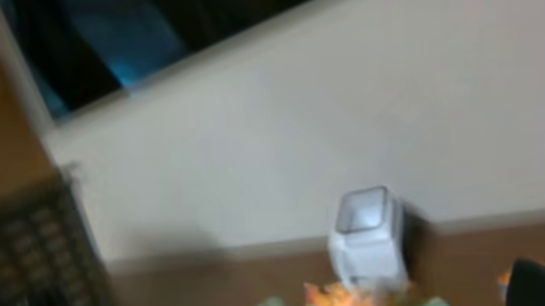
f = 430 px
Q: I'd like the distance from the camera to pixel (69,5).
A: Close to 90.8 cm.
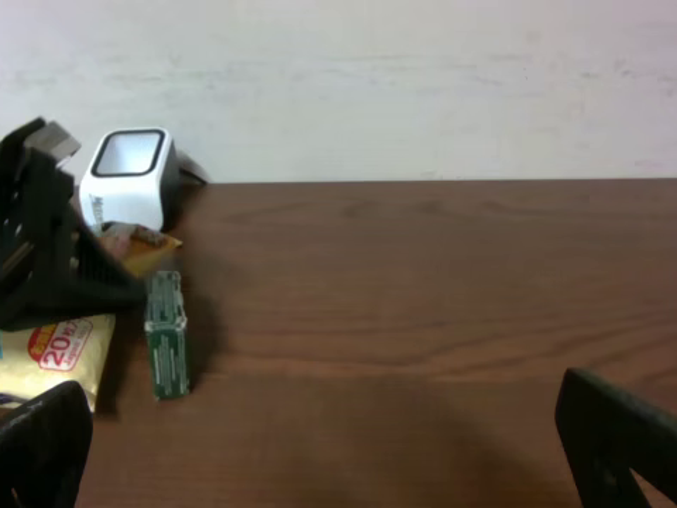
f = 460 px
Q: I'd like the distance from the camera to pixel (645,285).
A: Close to 40.6 cm.
